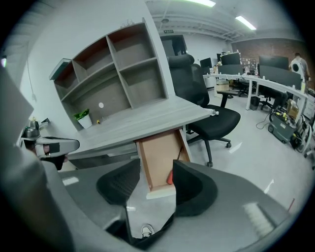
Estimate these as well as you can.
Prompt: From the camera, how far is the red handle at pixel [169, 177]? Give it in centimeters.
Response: 27.5

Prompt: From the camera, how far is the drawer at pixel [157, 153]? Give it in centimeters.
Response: 32.8

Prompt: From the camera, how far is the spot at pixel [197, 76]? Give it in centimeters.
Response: 76.0

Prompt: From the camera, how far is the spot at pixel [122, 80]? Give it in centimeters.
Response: 40.9

